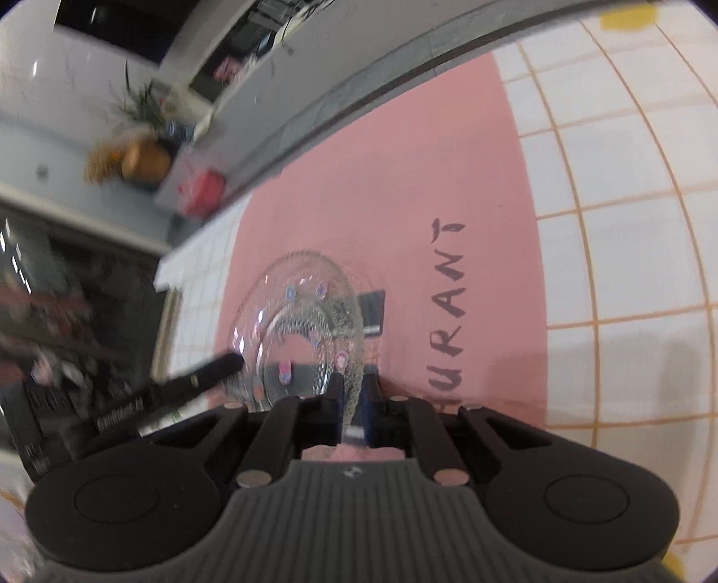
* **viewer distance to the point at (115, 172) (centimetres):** 172.4
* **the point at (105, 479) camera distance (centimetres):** 4.5
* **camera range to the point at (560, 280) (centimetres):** 11.6
